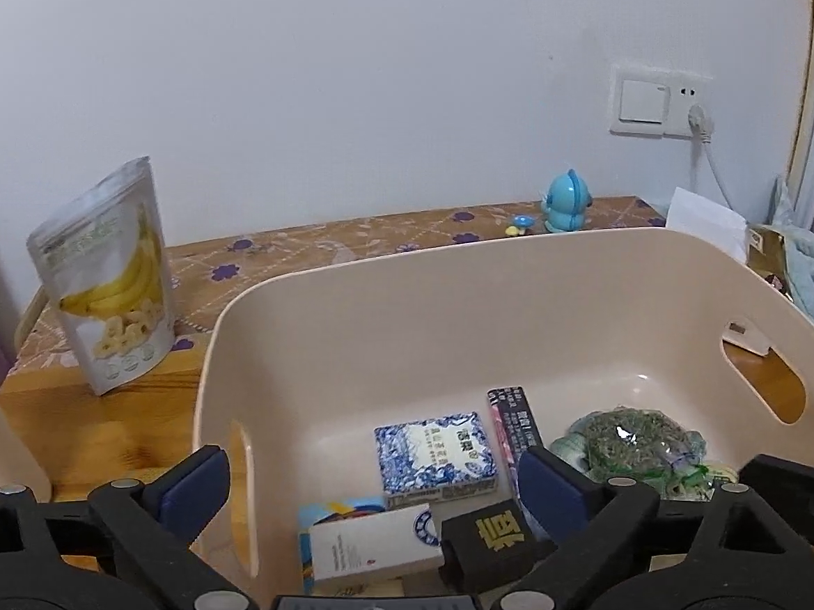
Operator: I'm trying to tell which is farther from the camera, the banana chip pouch or the white card box at (368, 542).
Robot: banana chip pouch
Operator: Across, is the blue-and-white patterned box at (436, 462) bigger than 10 centimetres?
Robot: No
Operator: Distance from camera: which is greater, the beige plastic bin or the blue toy?
Robot: blue toy
Operator: Compare the depth of the small black box at (487, 542) and the blue-and-white patterned box at (436, 462). Which is farther?
Robot: blue-and-white patterned box
Operator: Where along the depth axis is the dark long box at (515, 423), counting from the camera in cm? Leave out the unit.
Robot: 29.8
